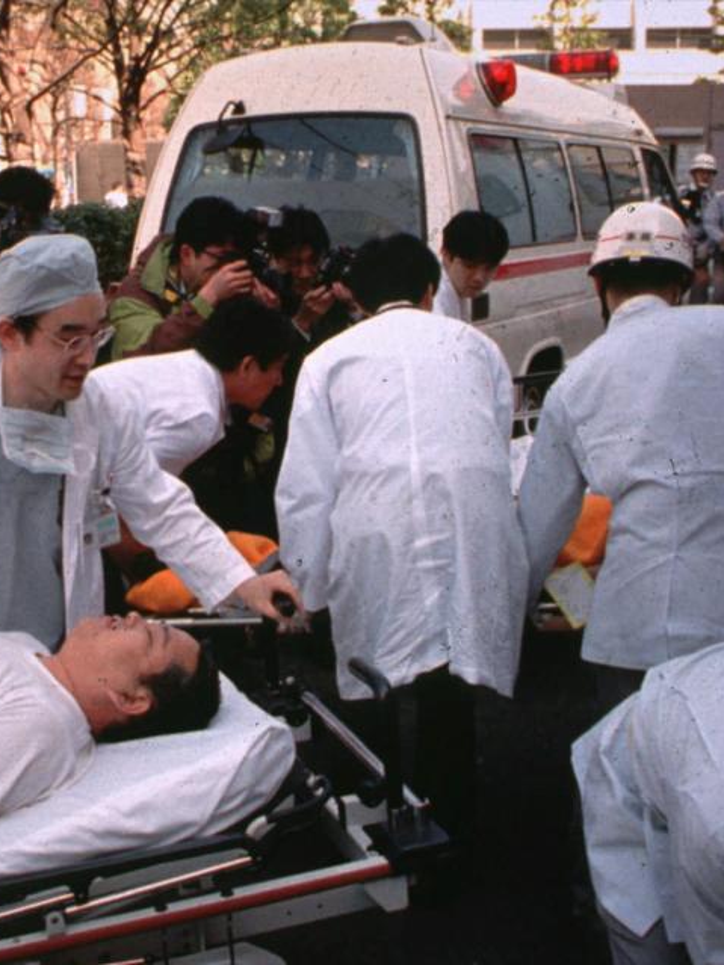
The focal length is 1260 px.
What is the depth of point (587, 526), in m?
4.129
